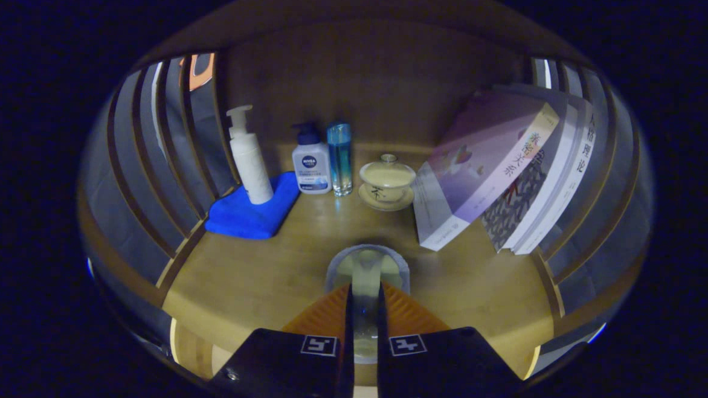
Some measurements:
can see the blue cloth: Yes.
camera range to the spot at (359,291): 11.9cm.
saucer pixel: (388,206)
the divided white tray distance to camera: Not in view.
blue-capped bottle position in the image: (339,159)
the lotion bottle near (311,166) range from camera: 29.3cm.
